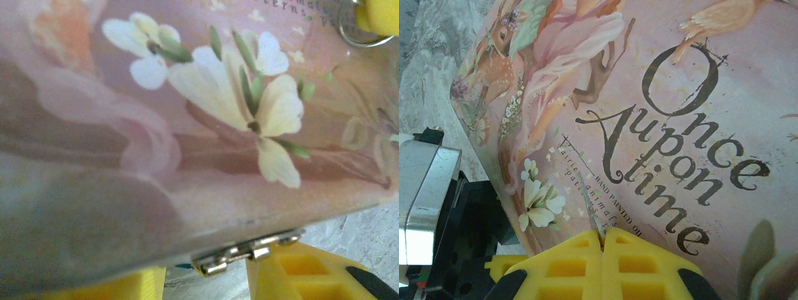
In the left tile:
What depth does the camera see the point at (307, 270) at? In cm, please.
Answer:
7.1cm
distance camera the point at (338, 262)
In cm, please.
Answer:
6.5cm
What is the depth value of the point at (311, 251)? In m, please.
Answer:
0.070m
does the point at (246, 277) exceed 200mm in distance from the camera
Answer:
no
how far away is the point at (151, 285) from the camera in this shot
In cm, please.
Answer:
6.8cm
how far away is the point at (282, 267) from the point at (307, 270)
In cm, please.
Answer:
1.3cm
